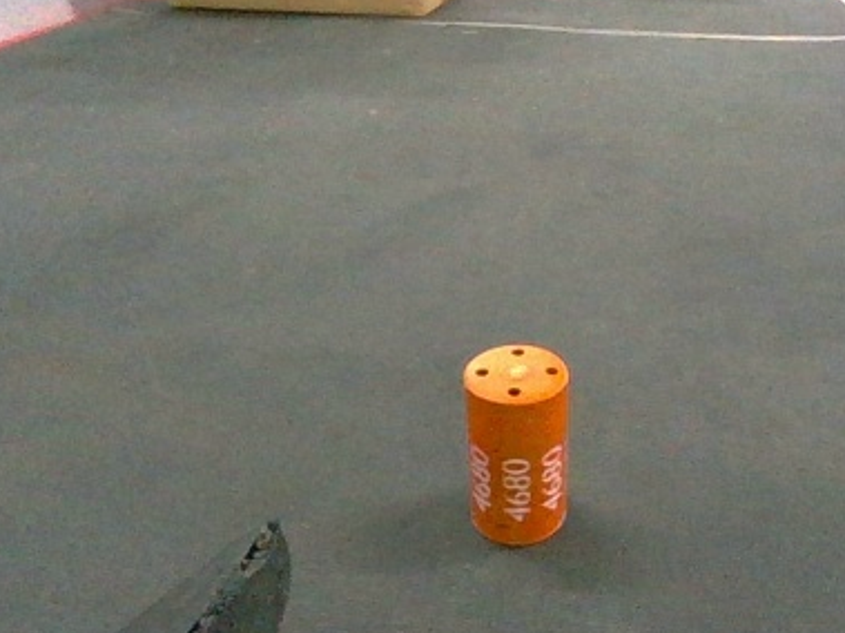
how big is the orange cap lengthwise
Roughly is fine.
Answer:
From one end to the other, the orange cap is roughly 0.09 m.
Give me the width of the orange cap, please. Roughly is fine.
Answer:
From the image, the width of the orange cap is estimated at 0.04 m.
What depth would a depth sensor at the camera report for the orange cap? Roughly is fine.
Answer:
Relative to the camera, the orange cap sits at a depth of 0.37 m.
